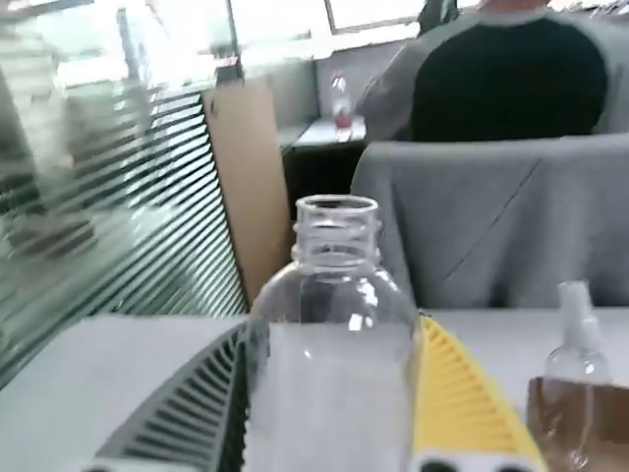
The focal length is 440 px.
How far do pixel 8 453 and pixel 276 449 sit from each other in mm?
470

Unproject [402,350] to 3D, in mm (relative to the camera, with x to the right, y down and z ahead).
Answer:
(20, 26, 103)

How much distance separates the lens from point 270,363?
0.340 feet

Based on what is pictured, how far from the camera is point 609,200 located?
1.656ft

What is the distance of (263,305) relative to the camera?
110 millimetres

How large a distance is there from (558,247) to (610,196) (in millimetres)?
79

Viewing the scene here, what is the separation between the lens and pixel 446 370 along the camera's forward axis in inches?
3.76

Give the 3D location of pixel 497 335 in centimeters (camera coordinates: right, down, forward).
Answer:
(19.4, 10.4, 47.5)

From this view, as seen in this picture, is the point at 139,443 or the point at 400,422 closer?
the point at 139,443

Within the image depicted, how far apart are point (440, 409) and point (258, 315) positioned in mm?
47

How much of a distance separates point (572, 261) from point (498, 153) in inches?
6.02

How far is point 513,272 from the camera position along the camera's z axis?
20.84 inches

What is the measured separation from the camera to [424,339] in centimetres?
10.7

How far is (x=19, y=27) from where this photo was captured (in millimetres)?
599

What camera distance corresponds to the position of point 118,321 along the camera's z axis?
60.6 centimetres

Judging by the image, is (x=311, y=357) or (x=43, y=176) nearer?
(x=311, y=357)

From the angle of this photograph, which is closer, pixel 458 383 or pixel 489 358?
pixel 458 383

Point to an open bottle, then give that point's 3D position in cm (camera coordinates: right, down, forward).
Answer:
(334,324), at (0.4, 1.9, 10.1)
